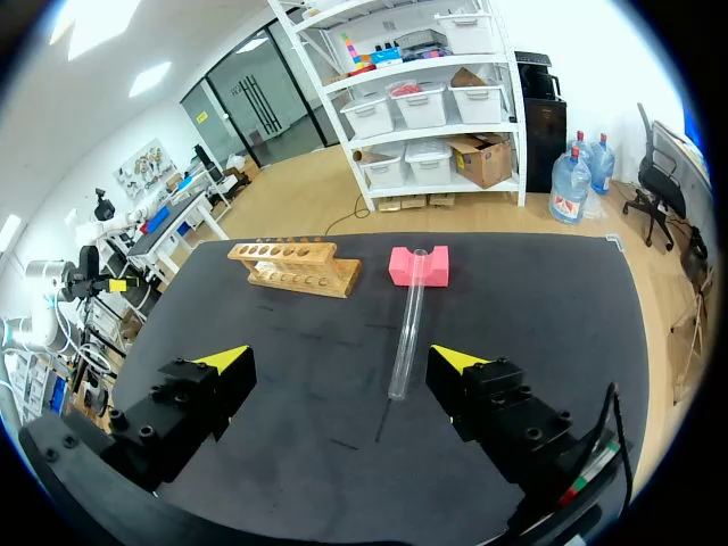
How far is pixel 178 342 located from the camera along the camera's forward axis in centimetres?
44.4

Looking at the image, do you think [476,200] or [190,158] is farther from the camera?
[190,158]

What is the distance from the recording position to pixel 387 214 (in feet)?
5.725

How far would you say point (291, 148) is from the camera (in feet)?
11.940

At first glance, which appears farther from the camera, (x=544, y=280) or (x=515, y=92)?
(x=515, y=92)

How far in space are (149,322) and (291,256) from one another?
24.93 inches

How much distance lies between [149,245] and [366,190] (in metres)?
1.683

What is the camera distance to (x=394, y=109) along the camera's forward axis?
129.4cm

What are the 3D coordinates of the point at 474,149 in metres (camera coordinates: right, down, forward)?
(0.730, -0.668, 1.137)

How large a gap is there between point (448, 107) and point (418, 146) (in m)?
0.365

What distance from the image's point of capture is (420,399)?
0.754 ft

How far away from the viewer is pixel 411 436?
8.03 inches

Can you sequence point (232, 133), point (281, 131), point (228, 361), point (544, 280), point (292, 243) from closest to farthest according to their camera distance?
point (228, 361)
point (544, 280)
point (292, 243)
point (281, 131)
point (232, 133)

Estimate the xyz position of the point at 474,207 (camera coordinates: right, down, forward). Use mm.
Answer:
(858, -390, 1444)

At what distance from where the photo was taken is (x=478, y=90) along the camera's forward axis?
0.852m

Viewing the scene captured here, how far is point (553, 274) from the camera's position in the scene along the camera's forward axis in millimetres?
250

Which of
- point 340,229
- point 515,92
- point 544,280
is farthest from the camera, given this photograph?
point 340,229

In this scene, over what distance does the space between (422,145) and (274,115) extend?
292.3 centimetres

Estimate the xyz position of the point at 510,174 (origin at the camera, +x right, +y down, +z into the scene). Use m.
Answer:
(1.074, -0.601, 1.253)

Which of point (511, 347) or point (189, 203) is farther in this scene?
point (189, 203)

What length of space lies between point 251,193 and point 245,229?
3.288 ft

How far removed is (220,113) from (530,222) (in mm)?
4835

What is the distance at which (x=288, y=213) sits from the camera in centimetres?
235.1
